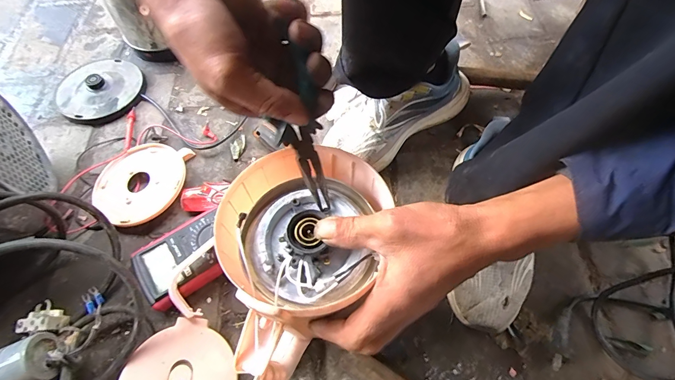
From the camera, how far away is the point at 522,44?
0.696m

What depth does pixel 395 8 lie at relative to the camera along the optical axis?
0.331 metres

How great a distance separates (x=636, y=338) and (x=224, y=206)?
0.534 metres

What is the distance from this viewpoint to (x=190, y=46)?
220mm

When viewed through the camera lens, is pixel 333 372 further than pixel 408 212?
Yes

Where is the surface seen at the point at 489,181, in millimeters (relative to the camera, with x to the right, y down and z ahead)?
(135, -7, 299)

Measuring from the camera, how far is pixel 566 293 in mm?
456

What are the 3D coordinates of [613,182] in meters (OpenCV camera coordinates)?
(0.174, -0.004, 0.212)

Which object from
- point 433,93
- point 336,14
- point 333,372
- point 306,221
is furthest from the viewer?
point 336,14

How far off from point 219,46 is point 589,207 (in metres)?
0.257

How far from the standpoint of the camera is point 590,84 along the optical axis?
0.247 metres

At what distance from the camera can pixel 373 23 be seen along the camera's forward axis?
0.332 m

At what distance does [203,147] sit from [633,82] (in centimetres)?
54.3

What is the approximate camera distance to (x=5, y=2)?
830 millimetres

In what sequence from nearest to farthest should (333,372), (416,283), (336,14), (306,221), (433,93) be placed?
(416,283) < (306,221) < (333,372) < (433,93) < (336,14)

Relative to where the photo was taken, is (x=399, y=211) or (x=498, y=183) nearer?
(x=399, y=211)

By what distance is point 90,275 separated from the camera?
46.9 centimetres

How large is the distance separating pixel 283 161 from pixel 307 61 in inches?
3.68

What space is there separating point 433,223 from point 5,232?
1.602ft

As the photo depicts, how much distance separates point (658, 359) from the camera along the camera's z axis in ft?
1.372

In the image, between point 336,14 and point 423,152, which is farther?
point 336,14

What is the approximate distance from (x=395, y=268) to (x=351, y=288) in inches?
2.35

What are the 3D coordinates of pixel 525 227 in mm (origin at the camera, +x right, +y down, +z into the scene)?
(126, 25, 226)
